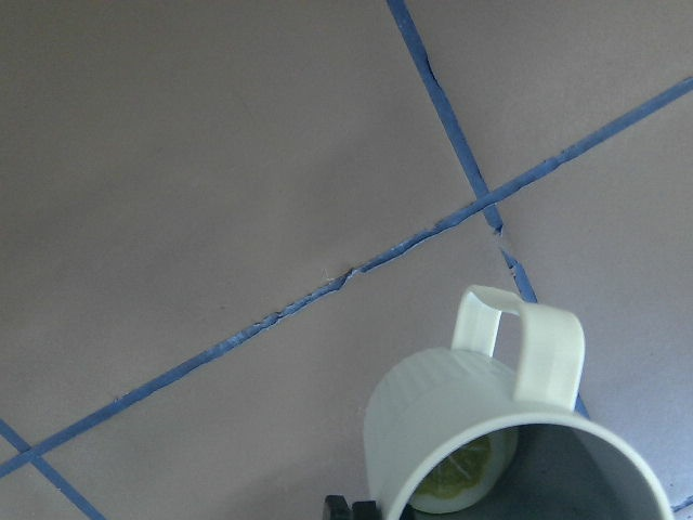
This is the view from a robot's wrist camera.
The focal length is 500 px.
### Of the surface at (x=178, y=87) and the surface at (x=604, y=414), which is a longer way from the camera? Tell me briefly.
Probably the surface at (x=604, y=414).

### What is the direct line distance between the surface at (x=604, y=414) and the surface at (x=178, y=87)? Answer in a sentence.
It comes to 0.437 metres.

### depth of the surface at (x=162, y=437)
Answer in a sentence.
The camera is 0.397 metres from the surface at (x=162, y=437).

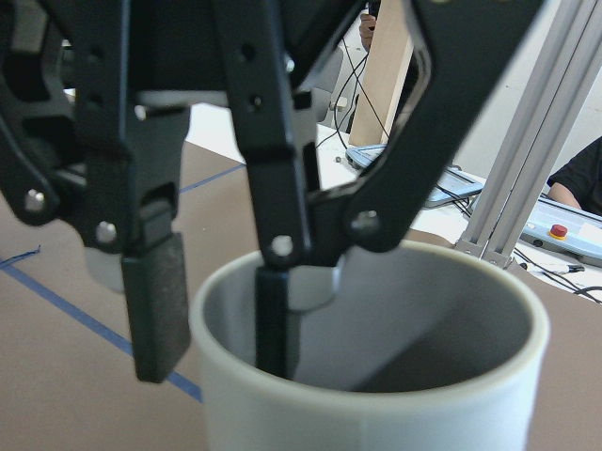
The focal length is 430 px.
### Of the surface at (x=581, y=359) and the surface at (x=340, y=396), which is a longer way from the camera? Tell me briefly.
Probably the surface at (x=581, y=359).

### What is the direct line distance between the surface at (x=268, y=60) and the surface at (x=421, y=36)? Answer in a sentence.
It comes to 0.031 metres.

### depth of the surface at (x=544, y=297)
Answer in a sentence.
The camera is 0.540 metres from the surface at (x=544, y=297).

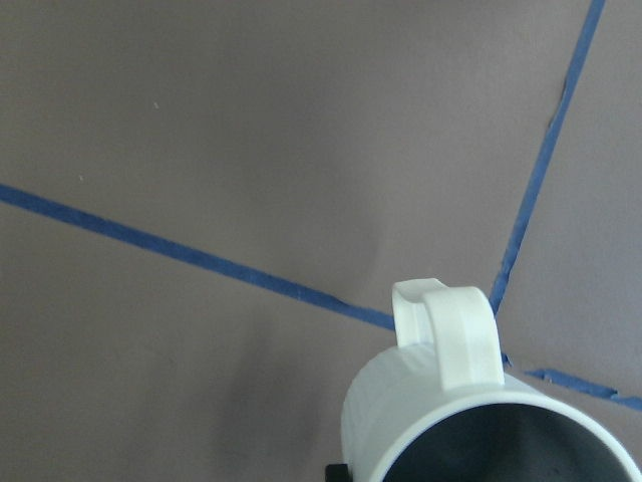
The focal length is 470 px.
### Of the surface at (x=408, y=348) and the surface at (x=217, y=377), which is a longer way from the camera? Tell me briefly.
Probably the surface at (x=217, y=377).

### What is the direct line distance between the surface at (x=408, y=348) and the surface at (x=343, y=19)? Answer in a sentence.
It comes to 0.233 metres.

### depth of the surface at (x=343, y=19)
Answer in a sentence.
The camera is 0.305 metres from the surface at (x=343, y=19).

